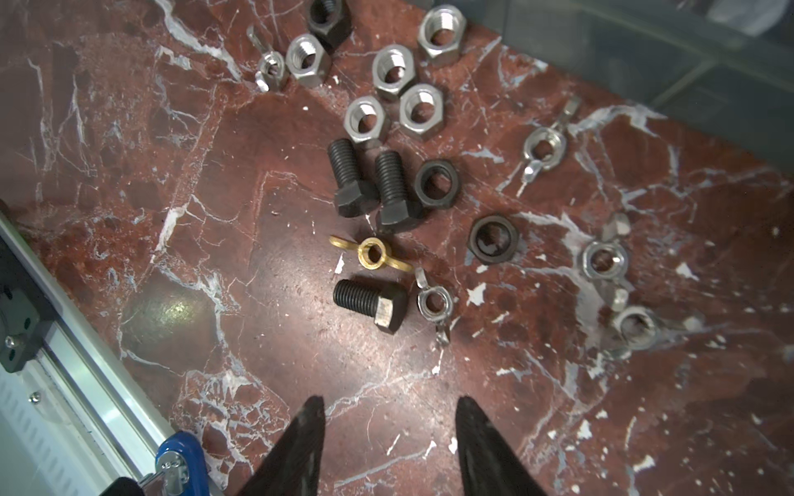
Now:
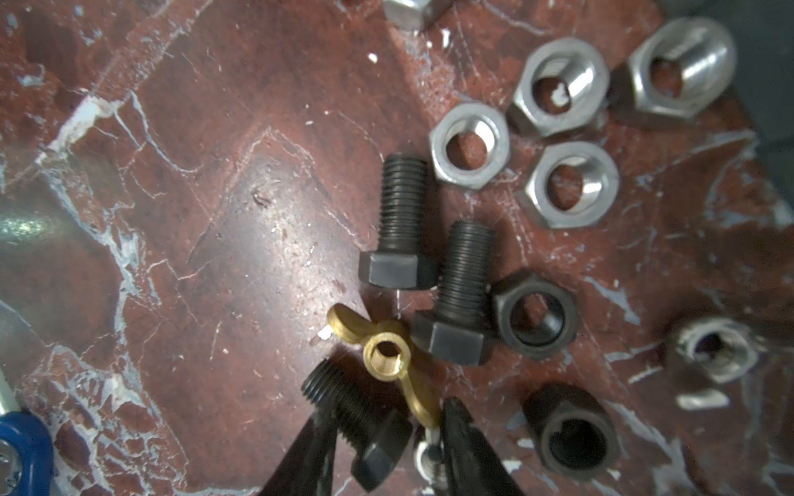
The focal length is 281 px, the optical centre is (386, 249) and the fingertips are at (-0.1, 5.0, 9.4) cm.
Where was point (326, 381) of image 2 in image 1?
[344, 286]
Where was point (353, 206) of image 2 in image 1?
[325, 187]
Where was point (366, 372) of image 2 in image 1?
[371, 278]
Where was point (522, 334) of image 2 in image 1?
[433, 195]
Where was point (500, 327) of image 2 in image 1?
[420, 197]
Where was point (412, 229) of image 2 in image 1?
[352, 172]
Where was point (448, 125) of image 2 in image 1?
[350, 115]
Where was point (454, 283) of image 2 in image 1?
[386, 187]
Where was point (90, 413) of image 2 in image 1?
[219, 409]
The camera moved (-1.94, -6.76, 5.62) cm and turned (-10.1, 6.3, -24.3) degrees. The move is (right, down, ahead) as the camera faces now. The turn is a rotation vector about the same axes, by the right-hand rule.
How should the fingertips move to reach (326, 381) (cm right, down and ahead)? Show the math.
Same point in image 1: (344, 286)
Lens distortion: small
With the camera's turn undone = (344, 286) rotated by (10.1, -6.3, 24.3) degrees = (311, 210)
Shift in y = 210 − 381 = -171 px
Pixels from centre = 210 − 249 = -39 px
Depth = (focal length × move down − pixels from centre × move ahead) ÷ shift = (281 × (-6.76) − (-39) × 5.62) ÷ (-171) = (-1899.56 − (-219.18)) ÷ (-171) = -1680.38 ÷ (-171) = 9.8 cm
Right of the camera ≈ -2.1 cm
Down from the camera ≈ 4.3 cm
Offset = (right, down, depth) − fingertips = (-2.1, 4.3, 9.8) − (-0.1, 5.0, 9.4) = (-2.0, -0.7, 0.4) cm
Would the fingertips close on that exact spot? maybe
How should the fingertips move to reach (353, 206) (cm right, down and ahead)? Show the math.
Same point in image 1: (325, 187)
Lens distortion: small
With the camera's turn undone = (325, 187) rotated by (10.1, -6.3, 24.3) degrees = (333, 103)
Shift in y = 103 − 206 = -103 px
Pixels from centre = 103 − 249 = -146 px
Depth = (focal length × move down − pixels from centre × move ahead) ÷ shift = (281 × (-6.76) − (-146) × 5.62) ÷ (-103) = (-1899.56 − (-820.52)) ÷ (-103) = -1079.04 ÷ (-103) = 10.5 cm
Right of the camera = (x − centre x) × depth ÷ focal length = (353 − 386) × 10.5 ÷ 281 = -1.2 cm
Down from the camera = (y − centre y) × depth ÷ focal length = (206 − 249) × 10.5 ÷ 281 = -1.6 cm
Offset = (right, down, depth) − fingertips = (-1.2, -1.6, 10.5) − (-0.1, 5.0, 9.4) = (-1.1, -6.6, 1.1) cm
Would the fingertips close on that exact spot? no
